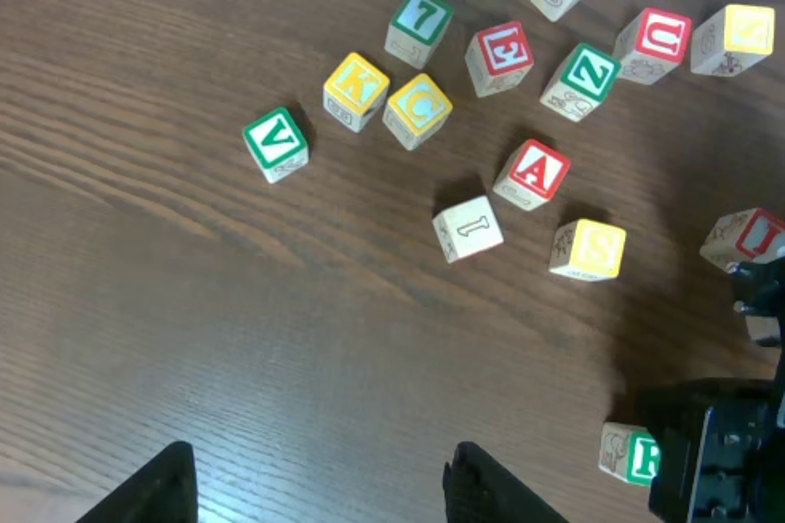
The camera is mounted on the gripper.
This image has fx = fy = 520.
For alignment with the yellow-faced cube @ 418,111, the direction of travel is right.
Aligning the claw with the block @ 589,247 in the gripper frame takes 16 cm right and 4 cm down.
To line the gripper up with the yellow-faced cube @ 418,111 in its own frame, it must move 3 cm up.
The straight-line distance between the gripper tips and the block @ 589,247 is 27 cm.
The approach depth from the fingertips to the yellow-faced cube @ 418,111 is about 26 cm.
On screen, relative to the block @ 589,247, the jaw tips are lower.
